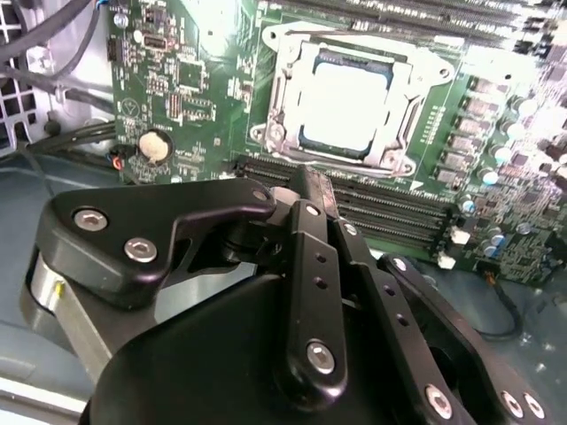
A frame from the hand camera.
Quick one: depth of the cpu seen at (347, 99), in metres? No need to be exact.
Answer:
approximately 0.20 m
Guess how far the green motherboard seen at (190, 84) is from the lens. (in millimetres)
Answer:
approximately 214 mm
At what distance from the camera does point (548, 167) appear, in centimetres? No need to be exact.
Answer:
approximately 20 cm
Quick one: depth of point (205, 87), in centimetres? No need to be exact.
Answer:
approximately 21 cm
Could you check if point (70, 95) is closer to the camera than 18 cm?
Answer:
no
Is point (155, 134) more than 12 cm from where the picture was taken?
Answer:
yes
